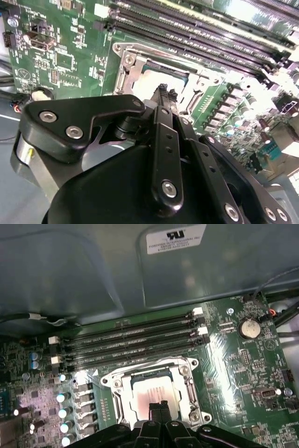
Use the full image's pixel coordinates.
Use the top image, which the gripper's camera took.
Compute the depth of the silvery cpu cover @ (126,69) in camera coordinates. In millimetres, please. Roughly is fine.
roughly 168 millimeters
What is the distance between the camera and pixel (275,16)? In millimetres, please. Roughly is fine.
roughly 133 millimeters
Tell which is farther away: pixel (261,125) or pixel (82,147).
pixel (261,125)
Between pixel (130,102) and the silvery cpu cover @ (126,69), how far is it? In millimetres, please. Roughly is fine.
roughly 66 millimeters
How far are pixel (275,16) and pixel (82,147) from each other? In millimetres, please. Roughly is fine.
roughly 156 millimeters
